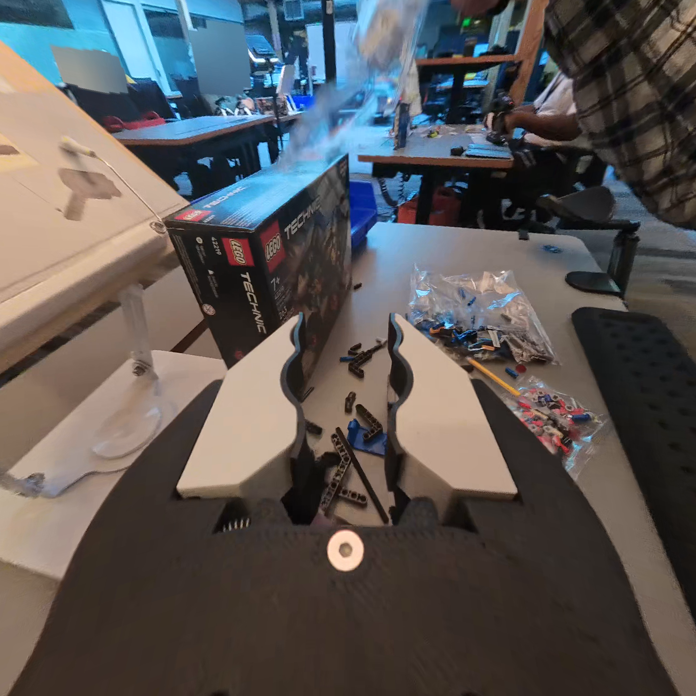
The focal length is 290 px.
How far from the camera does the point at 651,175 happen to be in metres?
0.303

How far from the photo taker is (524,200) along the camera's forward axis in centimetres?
174.8

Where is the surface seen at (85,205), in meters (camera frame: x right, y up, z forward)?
(-0.196, 0.106, 0.218)

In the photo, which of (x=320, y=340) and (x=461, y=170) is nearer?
(x=320, y=340)

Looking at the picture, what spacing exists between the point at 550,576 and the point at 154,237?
11.44 inches

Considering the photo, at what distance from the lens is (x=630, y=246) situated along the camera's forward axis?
0.502m

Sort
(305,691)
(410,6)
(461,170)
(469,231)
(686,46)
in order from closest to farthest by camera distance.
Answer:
(305,691)
(410,6)
(686,46)
(469,231)
(461,170)

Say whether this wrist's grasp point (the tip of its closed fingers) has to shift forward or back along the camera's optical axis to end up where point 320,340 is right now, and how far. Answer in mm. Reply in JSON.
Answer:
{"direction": "forward", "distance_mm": 212}

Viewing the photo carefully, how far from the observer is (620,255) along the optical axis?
50.8cm

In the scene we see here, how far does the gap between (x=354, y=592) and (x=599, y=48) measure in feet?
1.448

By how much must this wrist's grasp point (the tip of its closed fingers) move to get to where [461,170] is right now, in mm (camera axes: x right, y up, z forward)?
(579, 886, 1335)

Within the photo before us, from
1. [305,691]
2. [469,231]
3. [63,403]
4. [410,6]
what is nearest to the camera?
[305,691]

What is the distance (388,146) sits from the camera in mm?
1690

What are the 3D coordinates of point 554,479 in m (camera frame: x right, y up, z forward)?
(0.045, -0.029, 0.064)

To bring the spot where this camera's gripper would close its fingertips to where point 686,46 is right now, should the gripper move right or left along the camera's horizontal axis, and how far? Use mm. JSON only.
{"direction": "right", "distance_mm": 276}

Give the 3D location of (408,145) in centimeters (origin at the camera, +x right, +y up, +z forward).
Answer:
(34.7, 115.4, 166.8)

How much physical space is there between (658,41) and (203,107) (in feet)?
12.714

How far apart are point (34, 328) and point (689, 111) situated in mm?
529

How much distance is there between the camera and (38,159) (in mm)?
212

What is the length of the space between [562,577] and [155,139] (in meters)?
2.488

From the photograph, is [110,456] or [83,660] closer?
[83,660]

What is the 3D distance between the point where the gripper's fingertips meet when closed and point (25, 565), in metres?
0.306

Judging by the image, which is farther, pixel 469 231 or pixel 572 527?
pixel 469 231

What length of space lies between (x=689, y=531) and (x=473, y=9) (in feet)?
1.499

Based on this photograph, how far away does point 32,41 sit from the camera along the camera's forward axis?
13.005 ft

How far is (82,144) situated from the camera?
0.242 metres

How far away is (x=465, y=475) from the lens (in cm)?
6.5
